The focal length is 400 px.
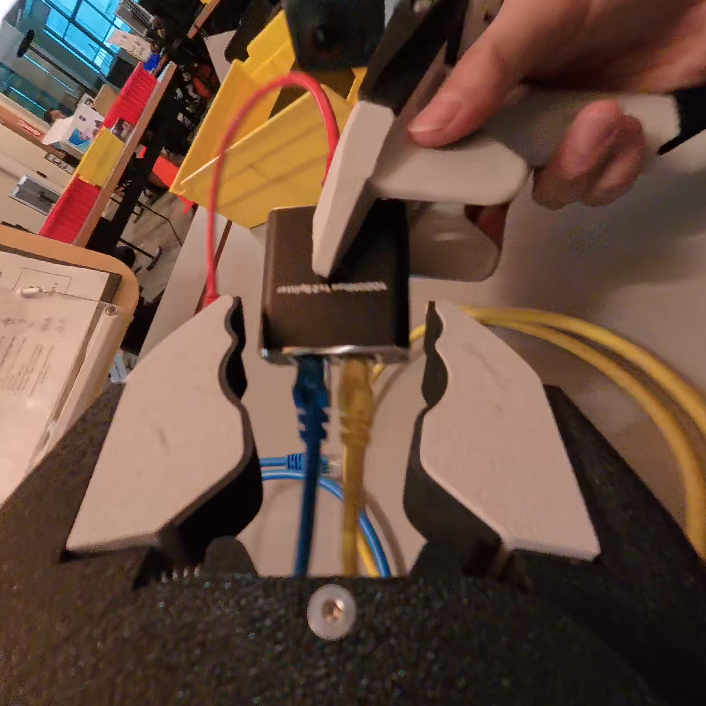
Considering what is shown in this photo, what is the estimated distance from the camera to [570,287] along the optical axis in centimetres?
20.8

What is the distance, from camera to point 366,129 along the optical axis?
0.416 feet

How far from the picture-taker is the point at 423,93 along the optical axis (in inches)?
5.33

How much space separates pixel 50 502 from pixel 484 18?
0.692 feet

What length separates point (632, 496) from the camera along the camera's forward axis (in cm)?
7.0

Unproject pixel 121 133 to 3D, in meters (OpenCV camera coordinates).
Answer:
(-1.127, -1.068, 1.863)

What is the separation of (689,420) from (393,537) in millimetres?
142

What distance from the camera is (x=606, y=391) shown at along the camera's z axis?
18.1 cm

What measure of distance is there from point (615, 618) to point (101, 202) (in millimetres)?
1950

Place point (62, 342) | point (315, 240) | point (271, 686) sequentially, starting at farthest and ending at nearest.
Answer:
point (62, 342) → point (315, 240) → point (271, 686)

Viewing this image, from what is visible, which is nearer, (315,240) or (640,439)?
(315,240)

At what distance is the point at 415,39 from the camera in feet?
0.420

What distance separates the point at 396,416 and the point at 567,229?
14.1 cm

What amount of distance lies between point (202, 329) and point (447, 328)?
65mm

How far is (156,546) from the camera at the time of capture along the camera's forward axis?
6.1cm

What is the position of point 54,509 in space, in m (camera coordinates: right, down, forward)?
(-0.048, 0.025, 0.063)

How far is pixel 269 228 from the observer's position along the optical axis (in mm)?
149

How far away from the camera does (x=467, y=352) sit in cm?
10.1

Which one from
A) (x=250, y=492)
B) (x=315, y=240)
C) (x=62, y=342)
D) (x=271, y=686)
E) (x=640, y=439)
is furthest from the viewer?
(x=62, y=342)

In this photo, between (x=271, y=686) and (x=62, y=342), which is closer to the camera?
(x=271, y=686)

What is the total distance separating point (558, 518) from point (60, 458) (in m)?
0.085

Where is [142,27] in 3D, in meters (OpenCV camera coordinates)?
(-2.194, -3.389, 3.947)

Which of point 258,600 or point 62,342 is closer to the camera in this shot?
point 258,600
